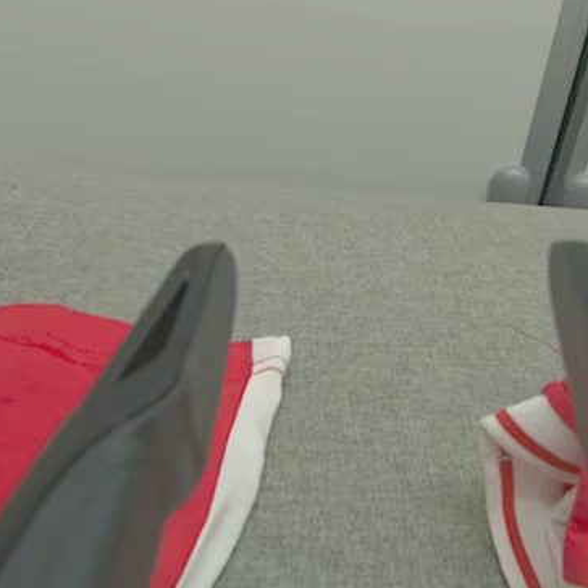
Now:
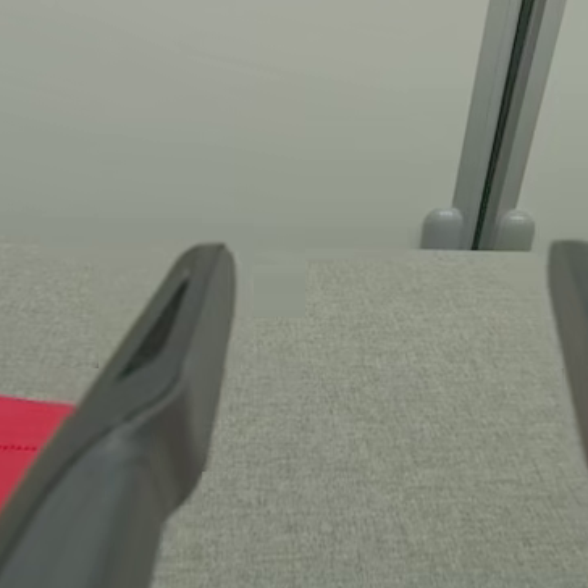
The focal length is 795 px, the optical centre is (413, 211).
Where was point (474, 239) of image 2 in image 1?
[540, 199]
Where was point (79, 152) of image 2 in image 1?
[151, 90]
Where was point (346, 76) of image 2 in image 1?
[422, 25]
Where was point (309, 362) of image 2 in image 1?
[404, 305]
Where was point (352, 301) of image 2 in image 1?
[443, 247]
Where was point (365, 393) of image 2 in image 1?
[464, 339]
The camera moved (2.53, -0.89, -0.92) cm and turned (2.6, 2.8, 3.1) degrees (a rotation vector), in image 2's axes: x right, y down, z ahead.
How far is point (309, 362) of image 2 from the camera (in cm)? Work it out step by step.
Match in image 1: (404, 305)
Lens distortion: small
Corrected for the turn = (404, 305) rotated by (-2.6, -2.8, -3.1) degrees = (371, 343)
Parallax in x = 371 - 309 = 62 px
Pixels from centre = 371 - 413 = -42 px
Depth = (focal length × move right - pixels from centre × move ahead) / parallax = (795 × 2.53 - (-42) × (-0.92)) / 62 = (2011.35 - 38.64) / 62 = 1972.71 / 62 = 31.8 cm
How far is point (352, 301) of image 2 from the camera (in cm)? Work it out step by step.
Match in image 1: (443, 247)
Lens distortion: small
Corrected for the turn = (443, 247) rotated by (-2.6, -2.8, -3.1) degrees = (407, 283)
Parallax in x = 407 - 352 = 55 px
Pixels from centre = 407 - 413 = -6 px
Depth = (focal length × move right - pixels from centre × move ahead) / parallax = (795 × 2.53 - (-6) × (-0.92)) / 55 = (2011.35 - 5.52) / 55 = 2005.83 / 55 = 36.5 cm
